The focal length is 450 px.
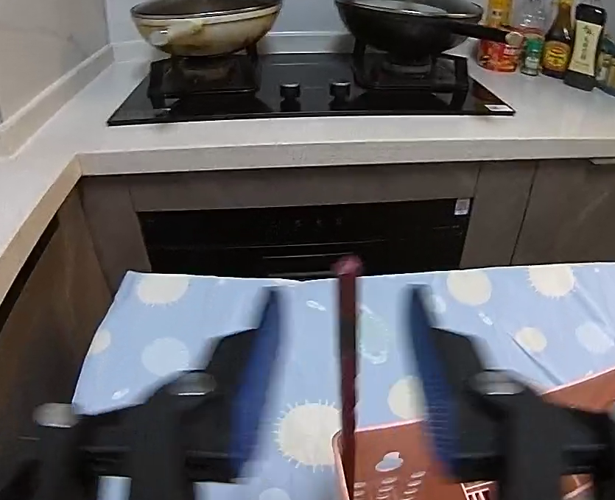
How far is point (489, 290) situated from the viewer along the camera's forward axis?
47.5 centimetres

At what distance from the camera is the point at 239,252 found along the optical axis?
795 mm

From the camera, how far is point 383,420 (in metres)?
0.367

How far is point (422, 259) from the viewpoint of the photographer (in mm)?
845

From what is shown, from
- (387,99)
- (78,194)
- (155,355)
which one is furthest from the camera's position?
(387,99)

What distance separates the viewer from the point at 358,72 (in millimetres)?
909

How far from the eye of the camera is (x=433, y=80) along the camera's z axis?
0.853 m

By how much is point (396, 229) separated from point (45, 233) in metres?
0.575

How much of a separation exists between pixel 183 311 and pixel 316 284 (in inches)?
5.68

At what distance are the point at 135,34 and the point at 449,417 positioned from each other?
1250 millimetres

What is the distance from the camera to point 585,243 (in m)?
0.866

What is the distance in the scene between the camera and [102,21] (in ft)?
3.252

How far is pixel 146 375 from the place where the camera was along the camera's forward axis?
0.396 meters

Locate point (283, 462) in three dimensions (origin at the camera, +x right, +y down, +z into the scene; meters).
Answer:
(-0.021, 0.171, 0.334)

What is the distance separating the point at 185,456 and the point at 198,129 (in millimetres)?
689

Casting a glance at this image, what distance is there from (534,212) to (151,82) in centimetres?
79.1

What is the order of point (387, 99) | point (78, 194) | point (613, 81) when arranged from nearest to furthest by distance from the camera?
1. point (78, 194)
2. point (387, 99)
3. point (613, 81)

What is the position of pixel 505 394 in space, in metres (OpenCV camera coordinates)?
(0.038, 0.030, 0.081)

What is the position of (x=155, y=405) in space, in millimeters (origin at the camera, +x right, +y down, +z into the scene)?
(-30, 31, 83)

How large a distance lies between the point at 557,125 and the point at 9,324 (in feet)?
3.067

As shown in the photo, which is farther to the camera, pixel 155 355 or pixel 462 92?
pixel 462 92

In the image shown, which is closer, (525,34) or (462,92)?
(462,92)
